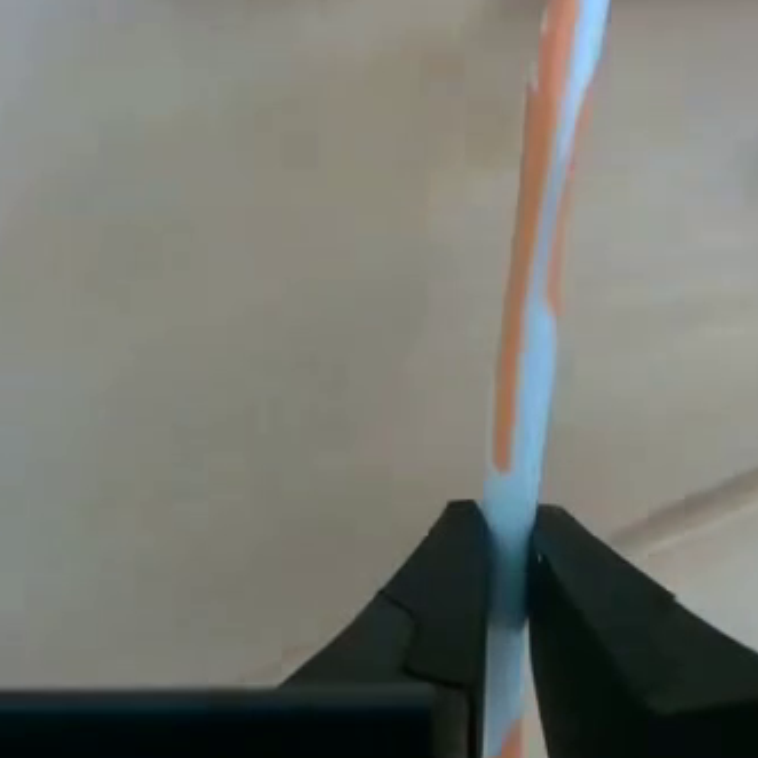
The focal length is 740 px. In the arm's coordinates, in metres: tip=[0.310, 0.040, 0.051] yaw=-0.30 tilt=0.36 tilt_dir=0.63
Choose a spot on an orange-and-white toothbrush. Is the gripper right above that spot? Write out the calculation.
Orange-and-white toothbrush: pixel (532, 287)
Spot straight below the gripper: (435, 483)
Error right in the picture ≈ 0.020 m
Error up in the picture ≈ 0.041 m
Picture right, in the arm's axes = (cos(yaw), sin(yaw)) = (cos(-0.30), sin(-0.30)) = (0.955, -0.296)
Picture up, in the arm's axes = (-sin(yaw), cos(yaw)) = (0.296, 0.955)
Move = error right × picture right + error up × picture up = 0.020 × (0.955, -0.296) + 0.041 × (0.296, 0.955) = (0.031, 0.033) m
New position = tip + move = (0.310, 0.040) + (0.031, 0.033) = (0.341, 0.073) m
Length of the move = √(0.031² + 0.033²) = 0.045 m
Lined up (within 0.02 m)? 0.045 ≥ 0.02, so no
